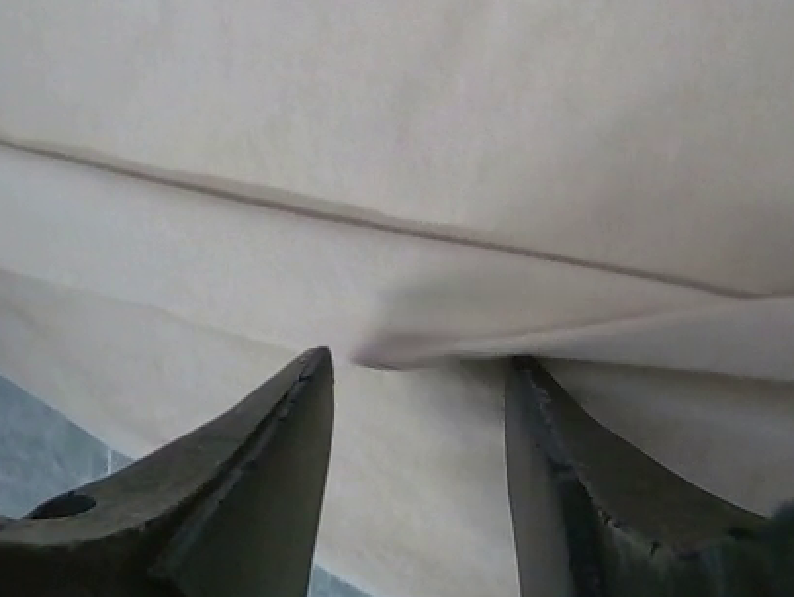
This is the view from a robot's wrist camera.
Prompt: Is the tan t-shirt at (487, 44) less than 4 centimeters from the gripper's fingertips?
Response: nope

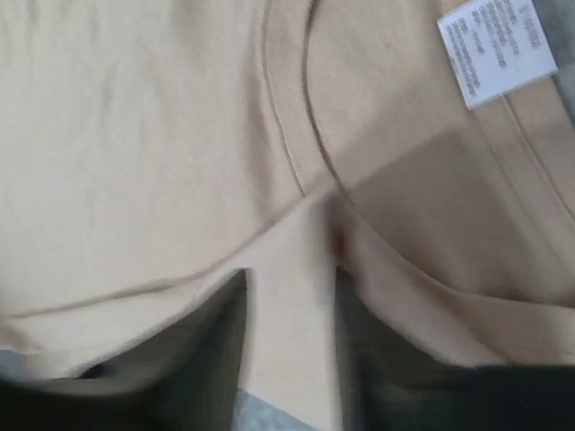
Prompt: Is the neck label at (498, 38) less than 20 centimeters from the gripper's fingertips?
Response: yep

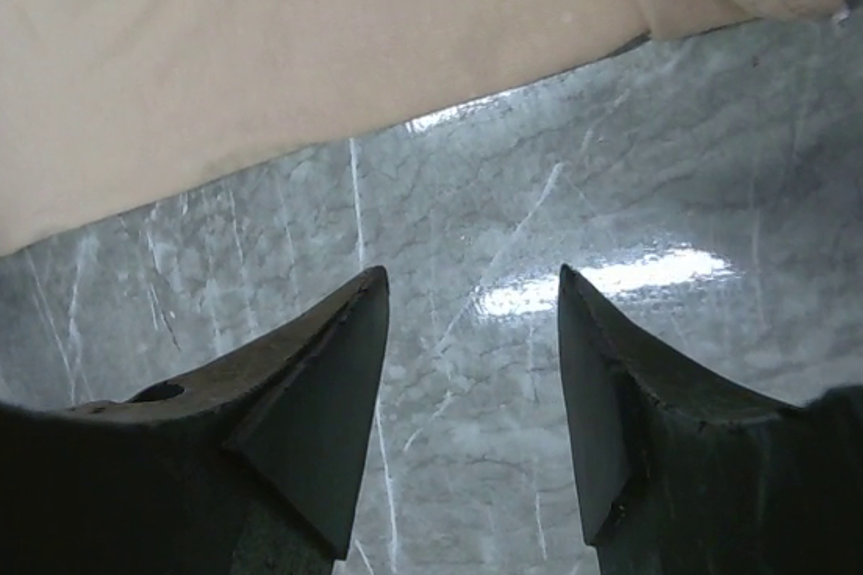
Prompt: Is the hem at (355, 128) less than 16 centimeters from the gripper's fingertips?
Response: yep

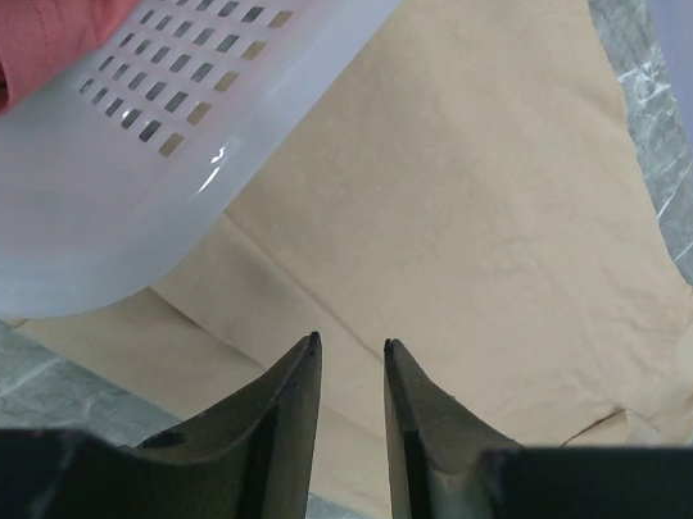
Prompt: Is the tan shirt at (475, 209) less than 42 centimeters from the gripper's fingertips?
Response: yep

